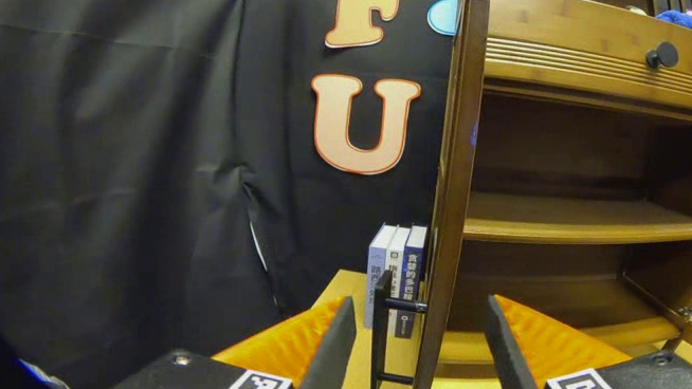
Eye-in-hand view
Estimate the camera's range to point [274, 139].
106.6cm.

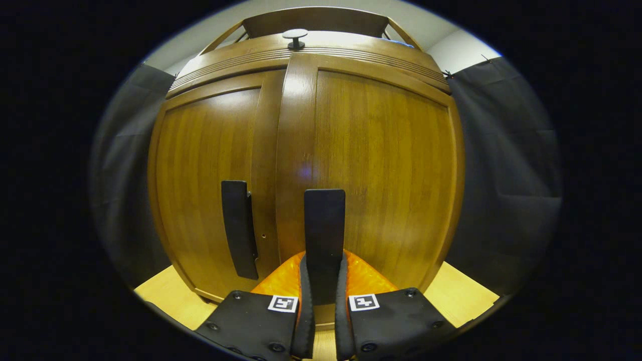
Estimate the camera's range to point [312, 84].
13.8cm.

